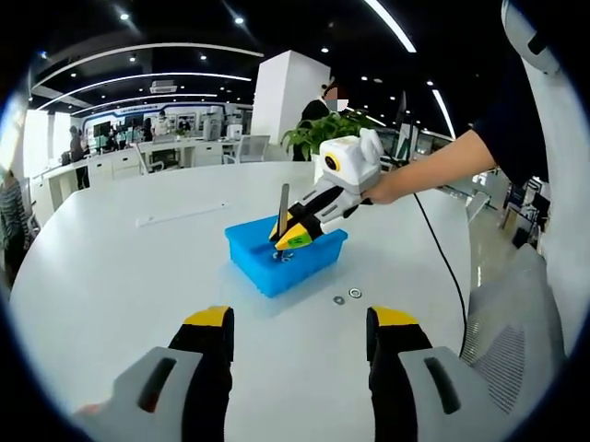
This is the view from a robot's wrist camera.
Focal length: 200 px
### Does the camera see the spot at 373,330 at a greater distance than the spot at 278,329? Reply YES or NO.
NO

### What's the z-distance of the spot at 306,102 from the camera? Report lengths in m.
3.06 meters

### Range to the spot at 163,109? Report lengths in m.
3.91 meters

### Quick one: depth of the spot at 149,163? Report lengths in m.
2.53 meters

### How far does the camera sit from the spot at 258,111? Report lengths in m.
3.29 meters

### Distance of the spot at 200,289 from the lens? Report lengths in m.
0.23 meters

